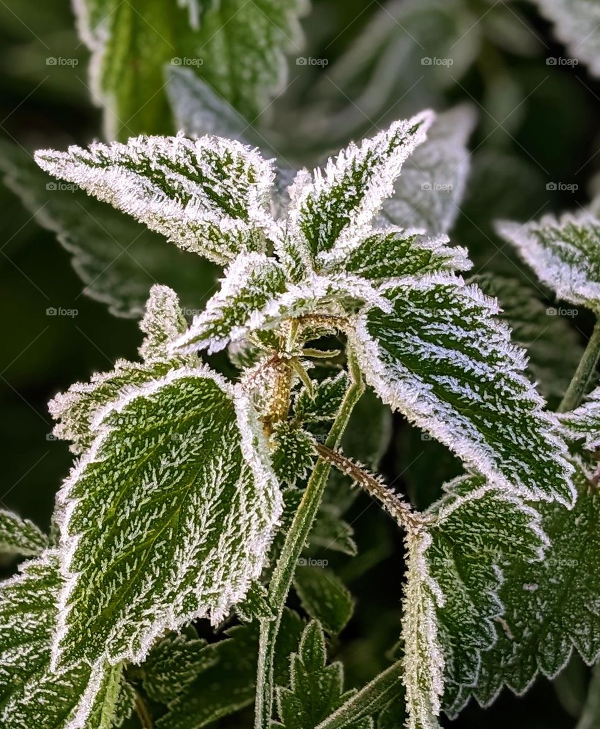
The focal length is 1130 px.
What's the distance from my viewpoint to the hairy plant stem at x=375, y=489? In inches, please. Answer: approximately 6.3 in
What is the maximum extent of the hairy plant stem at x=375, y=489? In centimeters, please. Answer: approximately 1.9 cm
